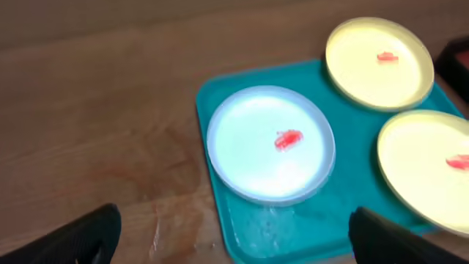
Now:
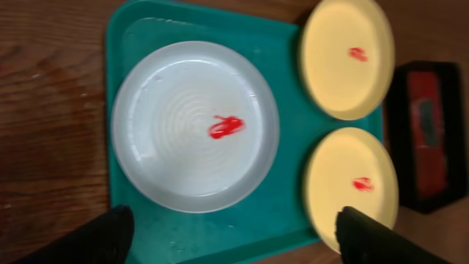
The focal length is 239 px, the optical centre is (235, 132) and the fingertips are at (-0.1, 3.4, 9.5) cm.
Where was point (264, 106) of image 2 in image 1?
[313, 116]
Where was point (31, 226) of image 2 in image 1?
[170, 227]
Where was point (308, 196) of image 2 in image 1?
[391, 186]
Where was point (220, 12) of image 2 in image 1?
[260, 69]
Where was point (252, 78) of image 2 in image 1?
[295, 100]
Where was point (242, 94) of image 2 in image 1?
[292, 113]
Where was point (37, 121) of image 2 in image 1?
[167, 162]
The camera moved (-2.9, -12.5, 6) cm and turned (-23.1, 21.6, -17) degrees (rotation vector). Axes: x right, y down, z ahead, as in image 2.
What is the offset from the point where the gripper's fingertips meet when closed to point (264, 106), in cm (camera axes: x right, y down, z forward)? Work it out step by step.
Same point in image 1: (313, 116)
Lens distortion: small
Without the rotation = (313, 116) rotated by (23.1, -21.6, 17) degrees = (240, 27)
Parallax in y = 27 - 106 = -79 px
Pixels from centre = 27 - 132 = -105 px
Depth = (focal length * move down - pixels from centre * move ahead) / parallax = (239 * (-12.5) - (-105) * 6) / (-79) = (-2987.5 - (-630)) / (-79) = -2357.5 / (-79) = 29.8 cm
Right of the camera = (x - centre x) * depth / focal length = (264 - 235) * 29.8 / 239 = 3.6 cm
Down from the camera = (y - centre y) * depth / focal length = (106 - 132) * 29.8 / 239 = -3.2 cm
Offset = (right, down, depth) - fingertips = (3.6, -3.2, 29.8) - (-0.1, 3.4, 9.5) = (3.7, -6.6, 20.3) cm
Between the fingers? no
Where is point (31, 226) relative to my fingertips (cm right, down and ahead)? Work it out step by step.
Same point in image 1: (170, 227)
Lens distortion: small
Without the rotation = (170, 227) rotated by (23.1, -21.6, 17) degrees = (49, 94)
Parallax in y = 94 - 226 = -132 px
Pixels from centre = 94 - 132 = -38 px
Depth = (focal length * move down - pixels from centre * move ahead) / parallax = (239 * (-12.5) - (-38) * 6) / (-132) = (-2987.5 - (-228)) / (-132) = -2759.5 / (-132) = 20.9 cm
Right of the camera: about -18.1 cm
Down from the camera: about 8.4 cm
Offset = (right, down, depth) - fingertips = (-18.1, 8.4, 20.9) - (-0.1, 3.4, 9.5) = (-18.0, 5.0, 11.4) cm
Between the fingers? no
